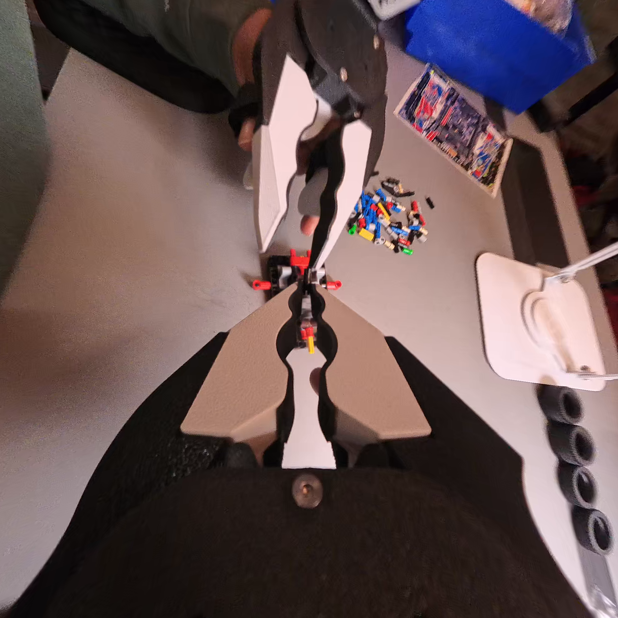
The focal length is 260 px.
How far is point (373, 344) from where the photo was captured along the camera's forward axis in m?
0.09

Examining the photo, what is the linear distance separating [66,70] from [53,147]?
83 millimetres

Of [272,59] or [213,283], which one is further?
[213,283]

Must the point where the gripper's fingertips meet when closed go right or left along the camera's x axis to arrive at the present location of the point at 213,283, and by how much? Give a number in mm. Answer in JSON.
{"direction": "left", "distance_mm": 84}

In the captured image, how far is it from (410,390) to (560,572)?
0.129 feet

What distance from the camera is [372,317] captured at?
27.4 centimetres

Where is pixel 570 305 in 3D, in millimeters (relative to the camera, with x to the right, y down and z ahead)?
(390, -5, 388)

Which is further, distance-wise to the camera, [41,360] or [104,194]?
[104,194]

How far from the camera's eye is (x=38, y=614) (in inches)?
1.54

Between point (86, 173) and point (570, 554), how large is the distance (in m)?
0.60

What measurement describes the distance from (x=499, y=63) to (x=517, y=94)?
3.04 inches

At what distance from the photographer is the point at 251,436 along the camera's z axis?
6.5cm

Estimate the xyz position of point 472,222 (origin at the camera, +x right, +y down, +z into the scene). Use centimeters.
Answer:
(23.3, -12.3, 37.0)

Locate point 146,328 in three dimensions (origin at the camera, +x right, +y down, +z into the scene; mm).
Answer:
(-127, 15, 203)

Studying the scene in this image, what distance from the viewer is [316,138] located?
19.7 centimetres

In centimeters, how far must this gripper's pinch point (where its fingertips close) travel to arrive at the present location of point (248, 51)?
17.4

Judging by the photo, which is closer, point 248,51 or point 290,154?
point 290,154

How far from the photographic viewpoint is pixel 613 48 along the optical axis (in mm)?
1342

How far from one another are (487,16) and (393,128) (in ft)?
0.68

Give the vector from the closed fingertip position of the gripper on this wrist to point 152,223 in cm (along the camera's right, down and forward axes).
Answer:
(-13.5, -5.9, 7.2)

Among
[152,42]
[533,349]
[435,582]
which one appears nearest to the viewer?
[435,582]

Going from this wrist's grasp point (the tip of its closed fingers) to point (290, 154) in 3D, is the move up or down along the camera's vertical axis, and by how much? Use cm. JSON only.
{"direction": "up", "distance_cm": 7.2}

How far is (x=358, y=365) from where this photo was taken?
82mm

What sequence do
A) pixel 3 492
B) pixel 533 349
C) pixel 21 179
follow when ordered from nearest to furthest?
pixel 3 492 < pixel 21 179 < pixel 533 349

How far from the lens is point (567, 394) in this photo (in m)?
0.32

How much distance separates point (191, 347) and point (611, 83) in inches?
104.36

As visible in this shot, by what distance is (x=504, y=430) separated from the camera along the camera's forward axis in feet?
0.96
